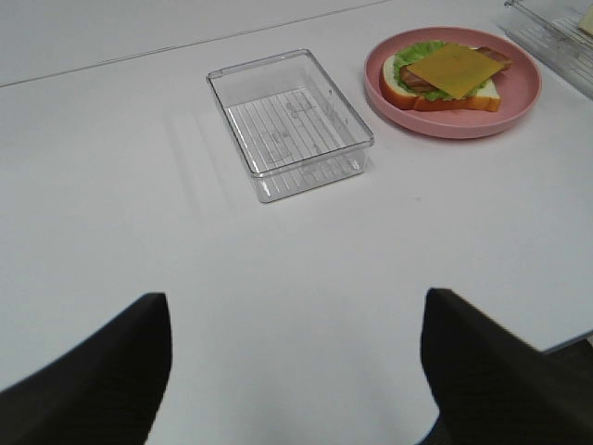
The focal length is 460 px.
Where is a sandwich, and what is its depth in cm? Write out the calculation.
Position in the image: (433, 74)
Opposite edges: (381, 74), (491, 76)
Span in pixels = √((491 - 381)² + (76 - 74)²) = 110 px
Real span ≈ 12.9 cm
Distance = focal length · real span / span in pixels = 460 · 12.9 / 110 = 53.9 cm
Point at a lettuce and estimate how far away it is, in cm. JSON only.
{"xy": [417, 51], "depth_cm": 59.5}
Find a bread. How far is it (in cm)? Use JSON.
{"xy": [486, 99], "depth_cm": 54.0}
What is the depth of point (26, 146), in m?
0.550
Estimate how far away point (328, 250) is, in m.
0.432
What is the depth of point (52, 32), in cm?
72.7
